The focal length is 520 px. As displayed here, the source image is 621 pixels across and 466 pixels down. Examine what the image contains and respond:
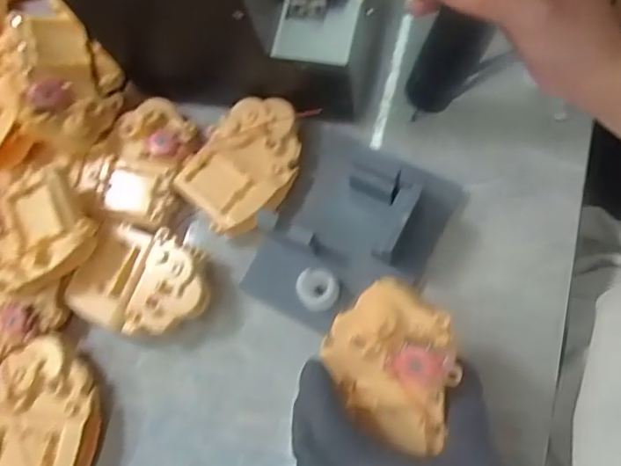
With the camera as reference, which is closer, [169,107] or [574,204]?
[574,204]

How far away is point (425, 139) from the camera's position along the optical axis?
0.388 meters

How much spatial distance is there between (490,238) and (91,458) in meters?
0.310

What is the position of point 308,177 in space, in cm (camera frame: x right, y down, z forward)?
(-0.2, -4.1, 38.0)

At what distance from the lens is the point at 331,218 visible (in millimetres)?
374

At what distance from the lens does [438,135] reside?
0.389 meters

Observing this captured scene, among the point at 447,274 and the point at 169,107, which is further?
the point at 169,107

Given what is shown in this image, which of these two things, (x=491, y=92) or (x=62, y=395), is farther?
(x=491, y=92)

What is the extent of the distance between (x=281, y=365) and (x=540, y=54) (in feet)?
0.827

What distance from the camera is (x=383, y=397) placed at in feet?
0.901

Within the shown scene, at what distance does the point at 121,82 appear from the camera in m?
0.395

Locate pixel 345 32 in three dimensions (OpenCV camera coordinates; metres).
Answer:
(0.022, -0.129, 0.334)

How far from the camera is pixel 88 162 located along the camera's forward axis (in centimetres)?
38.5

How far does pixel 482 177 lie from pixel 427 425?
0.621 ft

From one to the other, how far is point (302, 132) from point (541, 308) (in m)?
0.205

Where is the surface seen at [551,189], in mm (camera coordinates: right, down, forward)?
(169, -31, 365)

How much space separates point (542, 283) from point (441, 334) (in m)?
0.126

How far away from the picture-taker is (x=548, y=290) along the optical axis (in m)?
0.348

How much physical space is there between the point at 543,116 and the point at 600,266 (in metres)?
0.124

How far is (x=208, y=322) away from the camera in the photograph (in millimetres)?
378

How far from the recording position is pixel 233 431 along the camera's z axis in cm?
35.5
